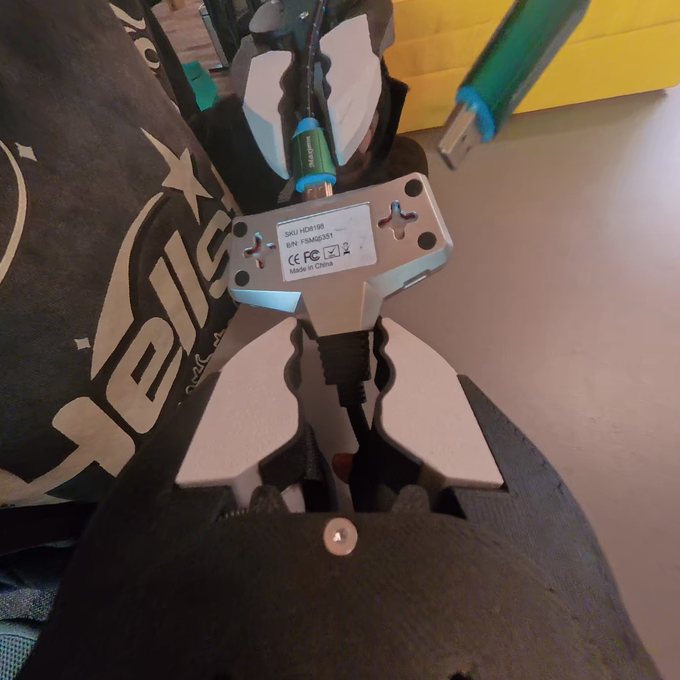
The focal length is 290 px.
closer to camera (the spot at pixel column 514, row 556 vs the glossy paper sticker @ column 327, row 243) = The spot at pixel column 514, row 556
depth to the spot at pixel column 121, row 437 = 185 mm
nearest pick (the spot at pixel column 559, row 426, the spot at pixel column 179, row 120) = The spot at pixel column 559, row 426
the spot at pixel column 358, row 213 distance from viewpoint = 118 mm
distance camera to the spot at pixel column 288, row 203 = 286 mm
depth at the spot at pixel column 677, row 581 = 122 mm
